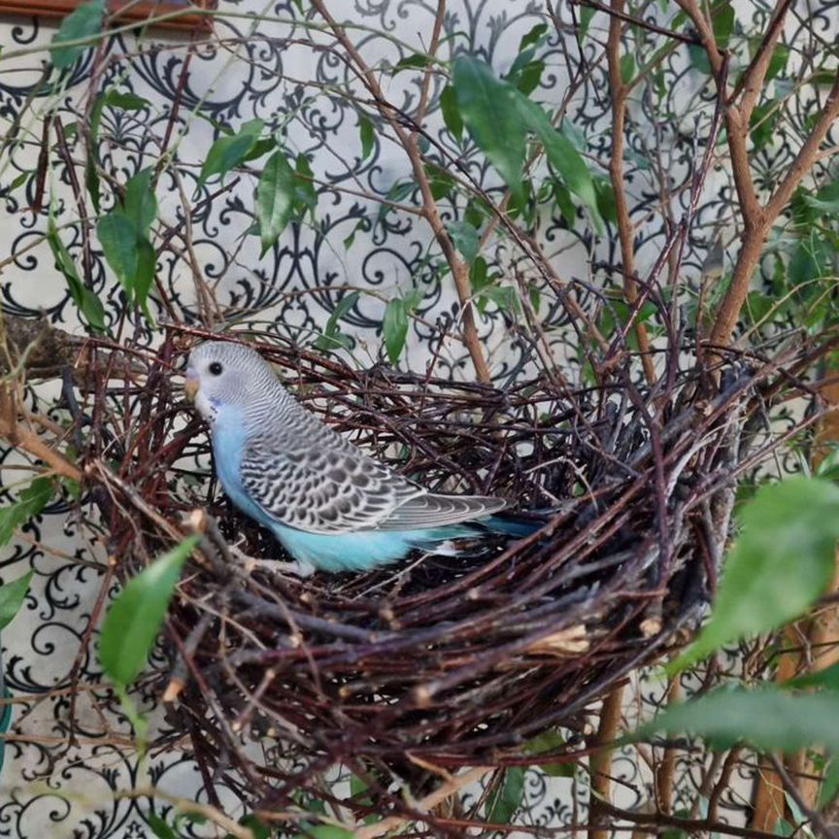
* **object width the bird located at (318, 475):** 2 inches
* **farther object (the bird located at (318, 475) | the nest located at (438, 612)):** the bird
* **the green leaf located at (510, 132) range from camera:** 16 inches
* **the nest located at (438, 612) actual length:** 10 inches
